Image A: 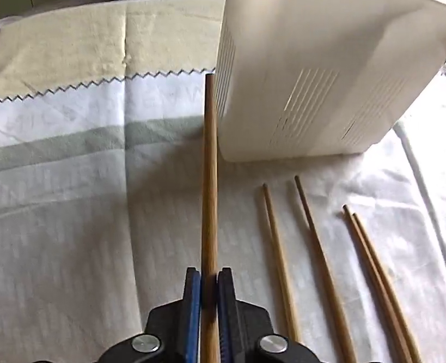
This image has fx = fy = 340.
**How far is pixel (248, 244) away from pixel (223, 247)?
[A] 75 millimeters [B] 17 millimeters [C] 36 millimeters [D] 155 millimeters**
B

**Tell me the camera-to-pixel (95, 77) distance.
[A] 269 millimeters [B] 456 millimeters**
A

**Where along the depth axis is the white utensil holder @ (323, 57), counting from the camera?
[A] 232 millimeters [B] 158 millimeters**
B

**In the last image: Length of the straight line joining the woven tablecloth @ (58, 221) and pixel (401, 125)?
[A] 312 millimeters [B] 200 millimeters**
A

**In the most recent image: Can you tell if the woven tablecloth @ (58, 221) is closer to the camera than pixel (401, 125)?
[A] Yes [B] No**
A

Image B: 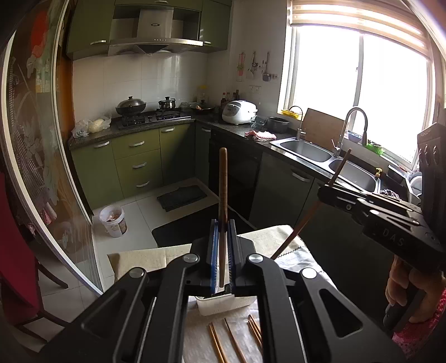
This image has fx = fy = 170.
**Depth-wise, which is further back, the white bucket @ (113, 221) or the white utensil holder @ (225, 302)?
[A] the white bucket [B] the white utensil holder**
A

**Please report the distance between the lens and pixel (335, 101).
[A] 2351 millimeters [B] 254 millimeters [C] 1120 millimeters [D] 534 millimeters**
C

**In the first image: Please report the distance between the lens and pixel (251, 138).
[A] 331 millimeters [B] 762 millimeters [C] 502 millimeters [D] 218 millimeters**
D

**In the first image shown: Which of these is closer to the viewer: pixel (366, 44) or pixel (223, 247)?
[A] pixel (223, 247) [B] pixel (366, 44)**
B

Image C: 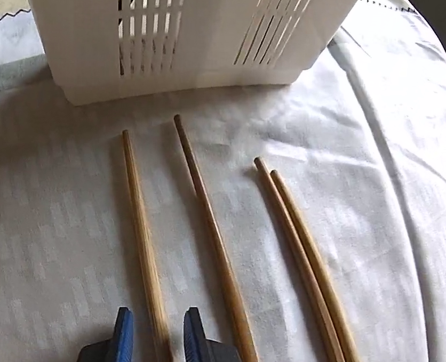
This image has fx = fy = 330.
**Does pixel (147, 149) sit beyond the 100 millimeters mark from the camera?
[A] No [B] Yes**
B

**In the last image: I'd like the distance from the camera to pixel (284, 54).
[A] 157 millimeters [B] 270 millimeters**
A

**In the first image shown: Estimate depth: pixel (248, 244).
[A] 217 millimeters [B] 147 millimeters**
A

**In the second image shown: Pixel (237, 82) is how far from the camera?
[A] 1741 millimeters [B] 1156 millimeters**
A

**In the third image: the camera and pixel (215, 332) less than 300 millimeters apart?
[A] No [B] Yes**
B

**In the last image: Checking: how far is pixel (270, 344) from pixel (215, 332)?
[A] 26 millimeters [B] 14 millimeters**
A

